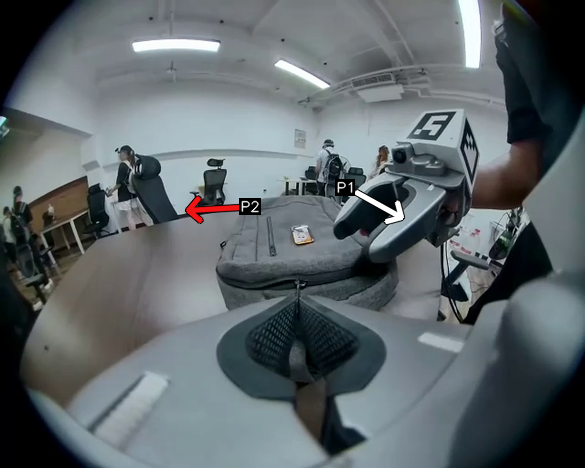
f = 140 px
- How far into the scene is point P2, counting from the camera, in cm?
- 265 cm
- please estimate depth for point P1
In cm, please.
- 10 cm
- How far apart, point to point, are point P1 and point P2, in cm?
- 359 cm
